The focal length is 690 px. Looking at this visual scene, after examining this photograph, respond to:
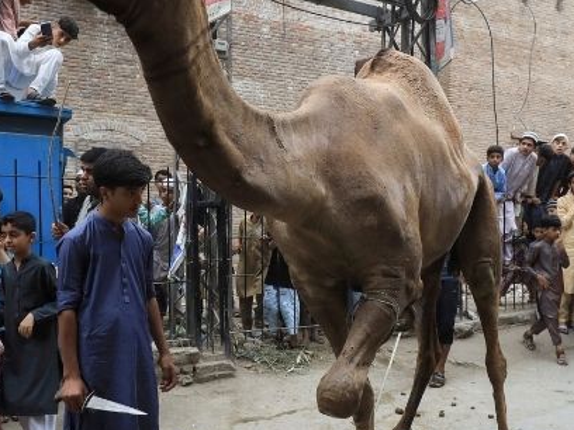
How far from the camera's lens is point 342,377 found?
2.66 m

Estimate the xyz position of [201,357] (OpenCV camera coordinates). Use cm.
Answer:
(-83, 140, 659)

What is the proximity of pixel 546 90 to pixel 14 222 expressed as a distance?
16.9 m

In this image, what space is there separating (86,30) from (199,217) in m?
7.45

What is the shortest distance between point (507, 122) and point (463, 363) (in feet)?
39.2

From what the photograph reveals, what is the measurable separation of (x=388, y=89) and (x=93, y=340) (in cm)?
189

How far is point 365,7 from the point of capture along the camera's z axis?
821 centimetres

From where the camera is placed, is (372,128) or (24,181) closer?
(372,128)

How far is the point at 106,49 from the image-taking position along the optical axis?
13029mm

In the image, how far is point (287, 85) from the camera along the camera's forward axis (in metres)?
14.6

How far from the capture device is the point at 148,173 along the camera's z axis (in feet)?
11.0

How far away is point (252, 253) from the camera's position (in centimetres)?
813

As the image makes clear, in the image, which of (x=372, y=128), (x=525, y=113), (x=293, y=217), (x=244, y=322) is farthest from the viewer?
(x=525, y=113)

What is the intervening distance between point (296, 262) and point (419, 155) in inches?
31.4

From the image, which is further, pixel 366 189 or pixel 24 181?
pixel 24 181

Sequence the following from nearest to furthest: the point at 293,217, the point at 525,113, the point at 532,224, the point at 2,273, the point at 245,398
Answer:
1. the point at 293,217
2. the point at 2,273
3. the point at 245,398
4. the point at 532,224
5. the point at 525,113

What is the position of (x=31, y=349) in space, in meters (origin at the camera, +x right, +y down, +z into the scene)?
(-1.65, 0.87, 4.39)

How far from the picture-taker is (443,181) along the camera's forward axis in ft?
11.4

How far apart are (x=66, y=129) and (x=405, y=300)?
1028 centimetres

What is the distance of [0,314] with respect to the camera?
469cm

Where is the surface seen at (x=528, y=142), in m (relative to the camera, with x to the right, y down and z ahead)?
(3.66, -1.08, 10.48)

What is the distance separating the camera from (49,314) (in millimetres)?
4348
